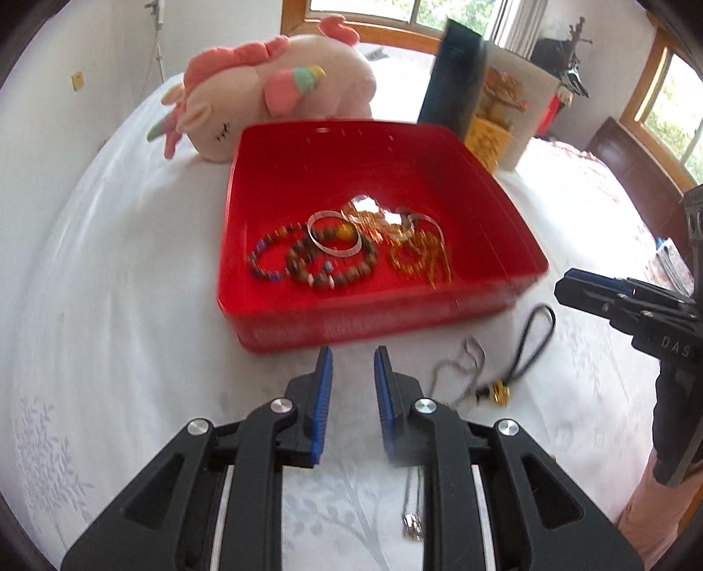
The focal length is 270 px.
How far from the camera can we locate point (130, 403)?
5.99 inches

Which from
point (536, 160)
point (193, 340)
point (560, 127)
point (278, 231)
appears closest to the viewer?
point (193, 340)

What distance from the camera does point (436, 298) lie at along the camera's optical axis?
16.7cm

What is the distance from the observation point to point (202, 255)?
231mm

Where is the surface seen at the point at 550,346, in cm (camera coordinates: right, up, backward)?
(20.4, -6.1, -22.0)

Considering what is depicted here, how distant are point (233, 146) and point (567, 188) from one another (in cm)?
62.9

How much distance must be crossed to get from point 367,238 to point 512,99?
31.0 cm

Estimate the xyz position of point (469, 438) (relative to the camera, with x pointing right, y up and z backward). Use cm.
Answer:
(3.4, -4.5, -6.5)

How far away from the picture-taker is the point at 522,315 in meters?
0.237

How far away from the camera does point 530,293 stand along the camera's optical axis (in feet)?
0.829

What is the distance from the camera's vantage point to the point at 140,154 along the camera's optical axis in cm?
32.4

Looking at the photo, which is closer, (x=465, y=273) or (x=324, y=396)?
(x=324, y=396)

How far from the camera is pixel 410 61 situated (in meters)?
1.337

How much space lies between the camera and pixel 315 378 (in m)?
0.096

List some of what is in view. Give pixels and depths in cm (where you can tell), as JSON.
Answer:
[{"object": "red tray", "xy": [395, 176], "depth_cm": 32.6}, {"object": "gold charm", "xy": [501, 394], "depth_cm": 19.1}, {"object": "pink plush unicorn", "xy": [280, 87], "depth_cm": 23.7}, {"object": "thin silver chain", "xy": [483, 360]}, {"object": "silver pendant", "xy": [413, 526]}]

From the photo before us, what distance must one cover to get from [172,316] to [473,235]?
0.313 metres

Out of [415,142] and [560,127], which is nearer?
[415,142]

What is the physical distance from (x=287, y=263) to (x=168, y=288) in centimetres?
11.6
